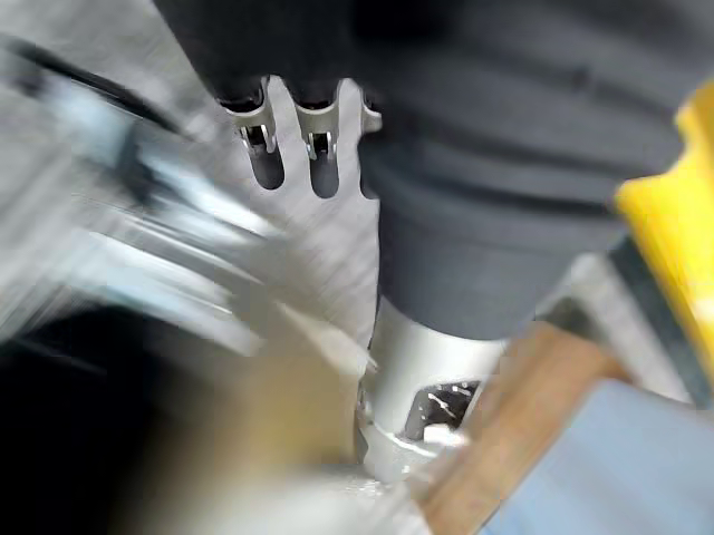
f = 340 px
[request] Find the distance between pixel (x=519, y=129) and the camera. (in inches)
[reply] 2.4 in
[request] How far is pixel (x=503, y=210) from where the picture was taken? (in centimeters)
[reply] 6.6 cm
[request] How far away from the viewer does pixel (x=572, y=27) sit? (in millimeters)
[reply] 42 mm
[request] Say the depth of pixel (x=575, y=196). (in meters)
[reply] 0.060 m
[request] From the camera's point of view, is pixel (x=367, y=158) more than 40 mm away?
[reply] Yes
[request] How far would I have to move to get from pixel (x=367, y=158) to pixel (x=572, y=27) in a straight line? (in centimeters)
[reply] 5.2 cm
